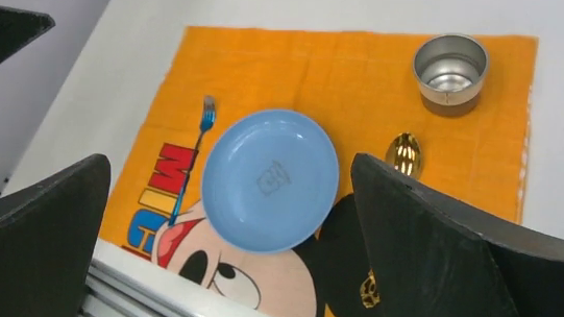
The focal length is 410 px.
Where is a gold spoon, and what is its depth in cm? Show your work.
Pixel: (402, 153)
Opposite edges: (390, 145), (421, 160)
Size in the image = √((421 − 390)² + (160 − 145)²) = 34 px
Actual size ≈ 4.0 cm
Depth = focal length × actual size ÷ size in the image = 410 × 4.0 ÷ 34 = 48.2 cm
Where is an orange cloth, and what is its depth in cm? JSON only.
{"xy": [347, 79], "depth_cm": 59.4}
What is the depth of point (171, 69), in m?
0.766
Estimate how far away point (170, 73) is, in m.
0.761
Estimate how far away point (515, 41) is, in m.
0.516
